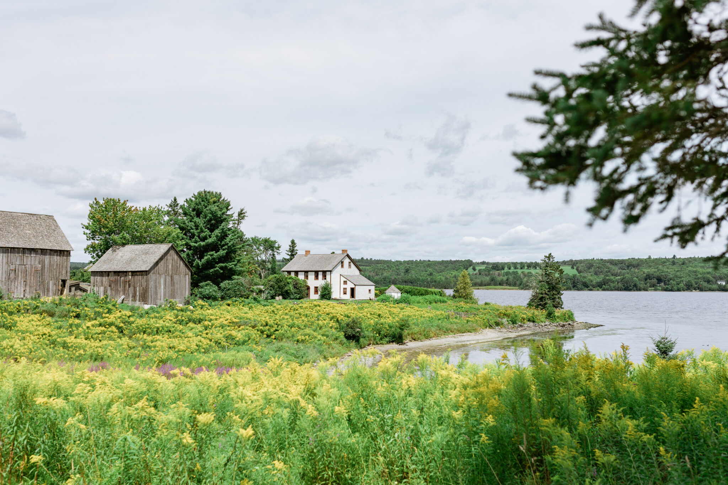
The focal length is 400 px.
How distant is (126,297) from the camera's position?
2927 centimetres

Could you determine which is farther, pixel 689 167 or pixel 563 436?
pixel 563 436

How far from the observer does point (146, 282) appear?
28781 mm

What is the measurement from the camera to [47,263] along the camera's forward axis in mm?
29516

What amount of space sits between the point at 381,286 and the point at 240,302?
45.3m

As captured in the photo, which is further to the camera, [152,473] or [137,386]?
[137,386]

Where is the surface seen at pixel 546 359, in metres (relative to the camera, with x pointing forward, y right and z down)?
(4.18, 1.93, 1.23)

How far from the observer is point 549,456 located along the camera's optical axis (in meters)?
2.40

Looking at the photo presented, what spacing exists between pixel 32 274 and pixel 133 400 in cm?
3257

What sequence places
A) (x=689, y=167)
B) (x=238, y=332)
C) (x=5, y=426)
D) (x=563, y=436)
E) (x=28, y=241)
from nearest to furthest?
(x=689, y=167) < (x=563, y=436) < (x=5, y=426) < (x=238, y=332) < (x=28, y=241)

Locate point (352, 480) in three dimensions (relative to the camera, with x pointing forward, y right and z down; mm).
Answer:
(3074, -87, 1853)

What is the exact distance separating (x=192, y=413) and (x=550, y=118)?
357 centimetres

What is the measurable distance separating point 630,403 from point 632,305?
223 feet

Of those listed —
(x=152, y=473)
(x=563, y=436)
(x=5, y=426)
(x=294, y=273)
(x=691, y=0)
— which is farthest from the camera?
(x=294, y=273)

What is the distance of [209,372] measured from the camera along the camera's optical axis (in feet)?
15.5

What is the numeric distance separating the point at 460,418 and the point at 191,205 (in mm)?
38349

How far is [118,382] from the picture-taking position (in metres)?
4.68

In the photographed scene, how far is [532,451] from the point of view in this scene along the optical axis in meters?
2.98

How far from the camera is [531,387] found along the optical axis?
361cm

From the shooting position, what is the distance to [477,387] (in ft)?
12.6

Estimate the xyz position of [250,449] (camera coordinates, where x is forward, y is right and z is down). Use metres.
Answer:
(3.22, -0.93, 1.69)

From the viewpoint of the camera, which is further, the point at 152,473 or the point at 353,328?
the point at 353,328

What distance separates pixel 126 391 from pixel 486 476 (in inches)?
143
